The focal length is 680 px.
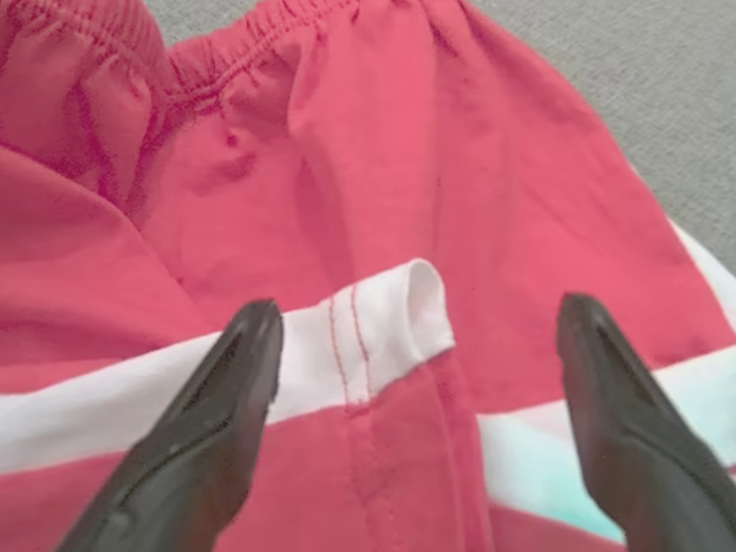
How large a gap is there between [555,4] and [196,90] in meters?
0.134

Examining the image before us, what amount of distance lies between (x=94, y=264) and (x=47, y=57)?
0.047 m

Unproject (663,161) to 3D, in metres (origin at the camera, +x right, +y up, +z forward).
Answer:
(0.086, 0.033, 0.193)

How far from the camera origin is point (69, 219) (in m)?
0.162

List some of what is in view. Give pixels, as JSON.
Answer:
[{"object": "white leg hems", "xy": [381, 322]}]

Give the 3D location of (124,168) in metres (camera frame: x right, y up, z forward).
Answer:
(-0.062, 0.027, 0.177)

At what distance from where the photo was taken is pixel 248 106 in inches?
7.15

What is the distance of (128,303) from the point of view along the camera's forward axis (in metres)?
0.154

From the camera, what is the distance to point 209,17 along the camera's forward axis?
244 millimetres

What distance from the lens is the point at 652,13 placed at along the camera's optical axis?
0.238 m

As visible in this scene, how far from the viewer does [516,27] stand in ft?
0.756

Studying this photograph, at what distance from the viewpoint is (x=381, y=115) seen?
0.157 meters

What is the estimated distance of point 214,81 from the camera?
0.185 m
